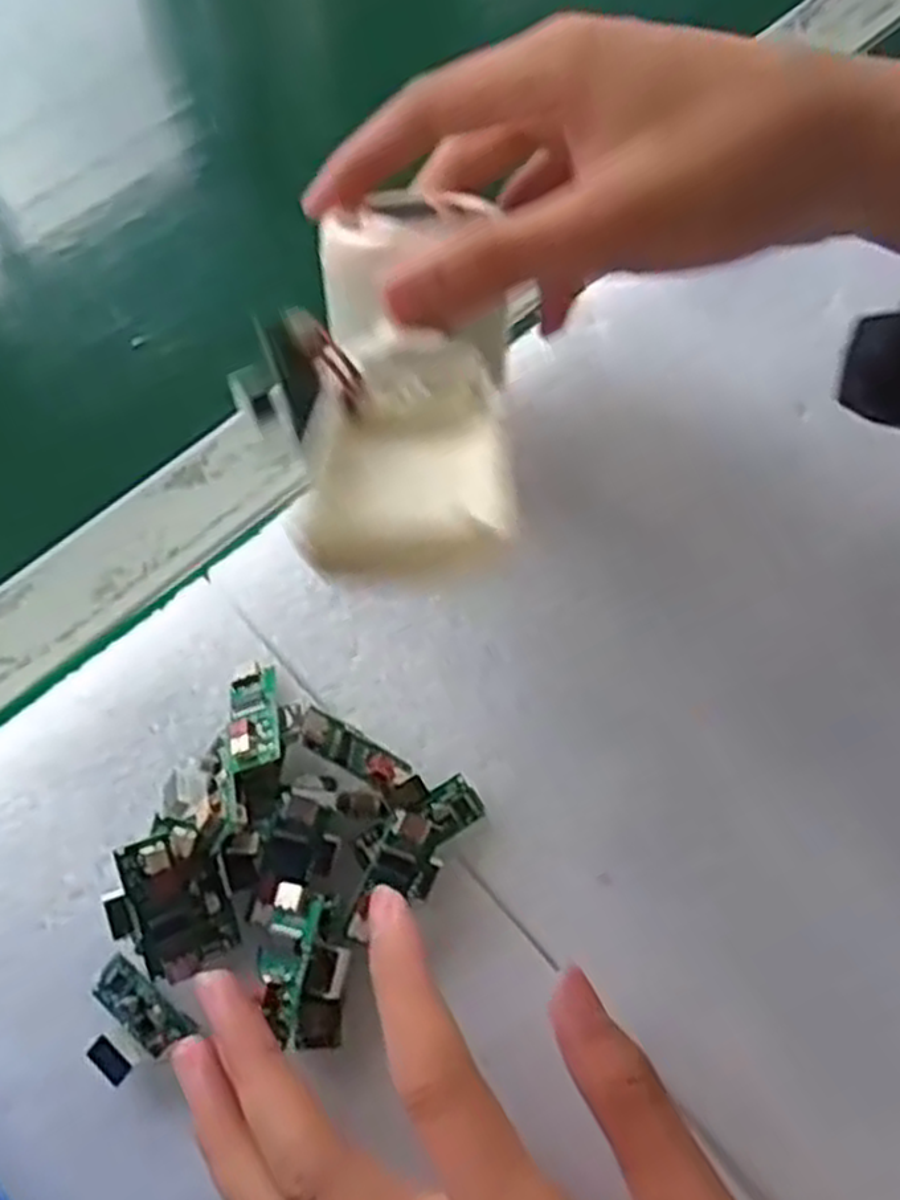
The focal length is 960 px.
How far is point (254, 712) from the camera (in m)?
0.276
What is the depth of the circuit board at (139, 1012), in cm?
25.8
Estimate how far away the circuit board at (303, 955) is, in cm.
25.5
